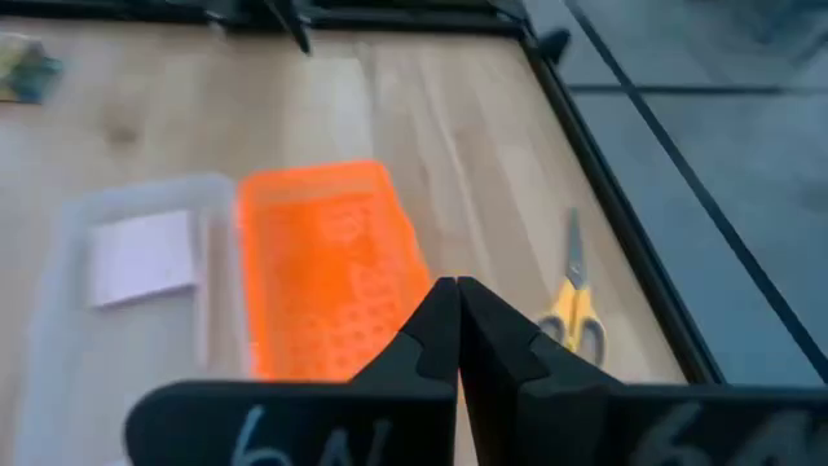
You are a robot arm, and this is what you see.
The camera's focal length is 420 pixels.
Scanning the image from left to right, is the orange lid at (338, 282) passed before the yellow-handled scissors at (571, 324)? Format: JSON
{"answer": "yes"}
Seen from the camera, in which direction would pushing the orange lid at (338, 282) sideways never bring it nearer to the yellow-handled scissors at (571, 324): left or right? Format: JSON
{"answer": "left"}
